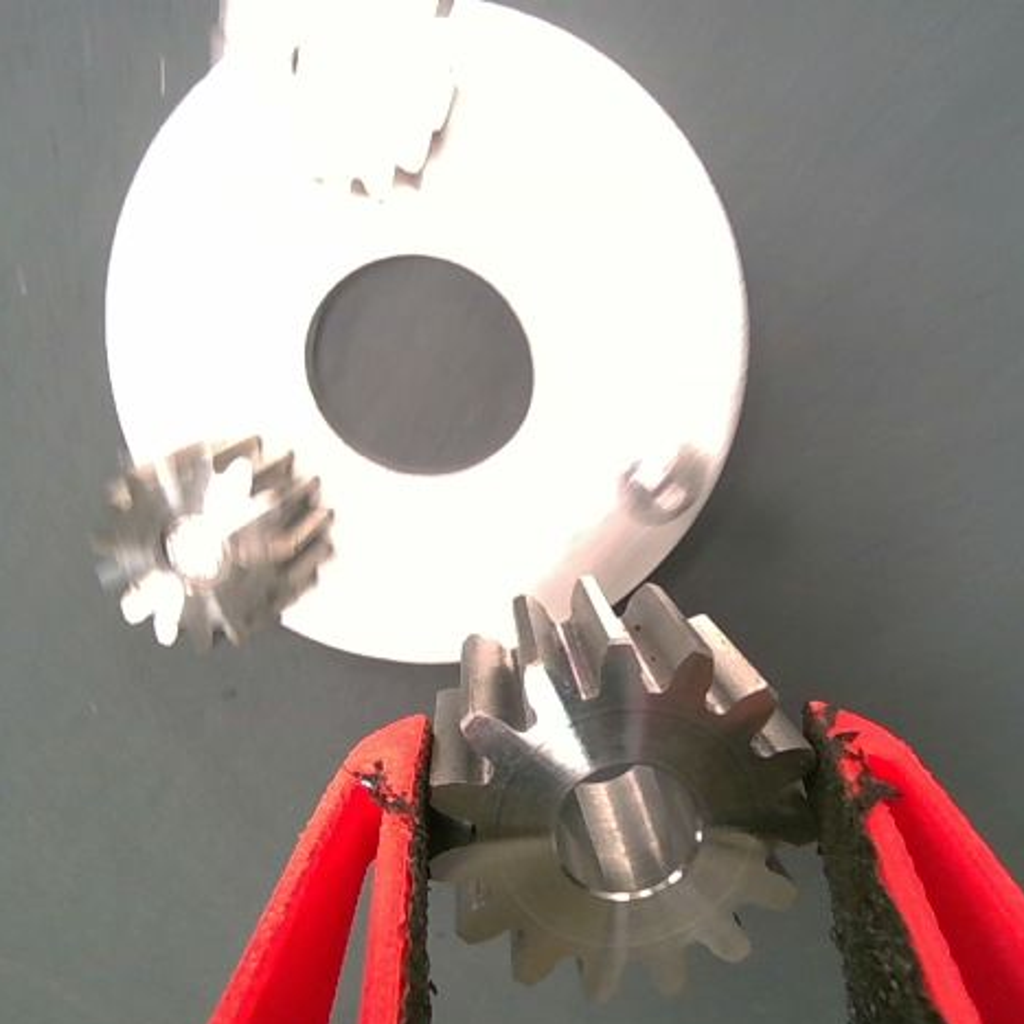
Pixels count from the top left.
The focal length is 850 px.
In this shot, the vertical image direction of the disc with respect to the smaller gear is up.
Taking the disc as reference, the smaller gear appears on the left side in the photo.
